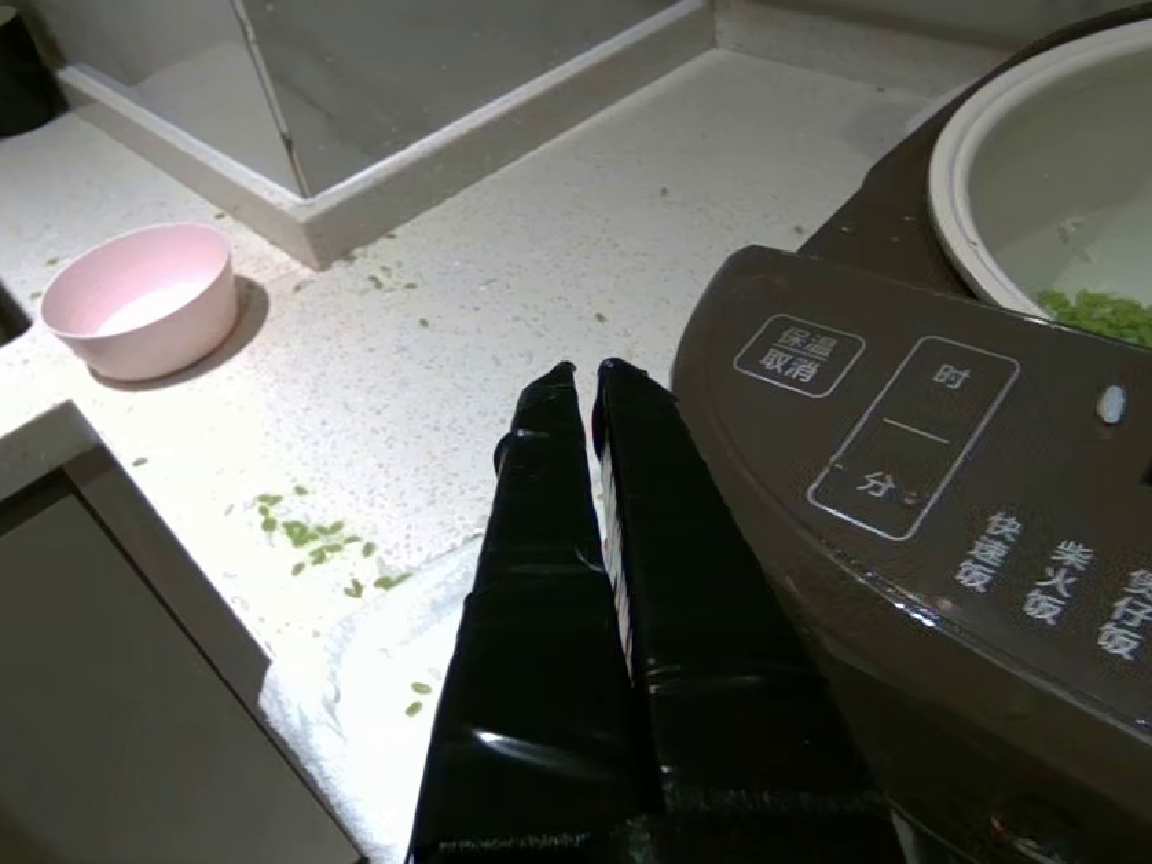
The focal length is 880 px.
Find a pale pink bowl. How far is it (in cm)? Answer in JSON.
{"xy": [132, 279], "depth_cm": 58.3}
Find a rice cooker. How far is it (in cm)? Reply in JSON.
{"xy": [1072, 520], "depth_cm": 14.1}
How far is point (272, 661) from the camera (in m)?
0.377
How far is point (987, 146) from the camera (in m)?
0.277
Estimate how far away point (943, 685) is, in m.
0.134
